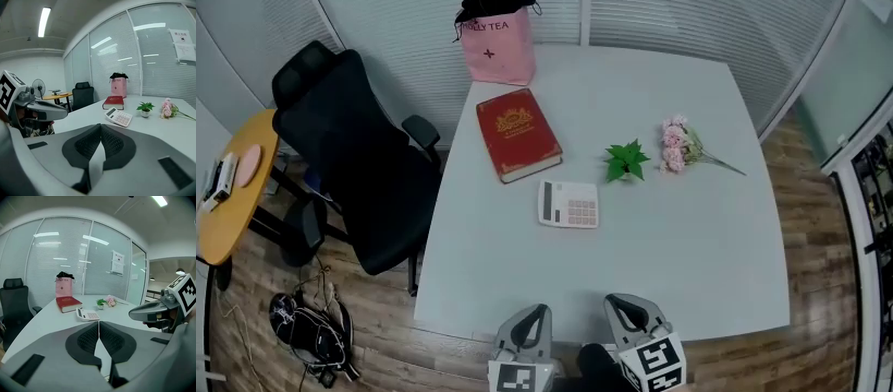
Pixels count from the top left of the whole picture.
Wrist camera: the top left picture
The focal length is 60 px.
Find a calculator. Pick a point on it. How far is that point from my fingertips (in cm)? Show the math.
Where the fingertips would meet: pixel (96, 122), depth ≈ 10.7 cm
Calculator: pixel (118, 117), depth ≈ 34.3 cm
Forward = object depth − fingertip depth = 34.3 − 10.7 = 23.6 cm
Right of the fingertips ≈ 11.7 cm
Down from the fingertips ≈ 8.8 cm
Distance = √(forward² + right² + down²) = √(23.6² + 11.7² + 8.8²) = 27.8 cm
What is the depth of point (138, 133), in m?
0.065
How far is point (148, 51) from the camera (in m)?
0.632
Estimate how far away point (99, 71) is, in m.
1.314
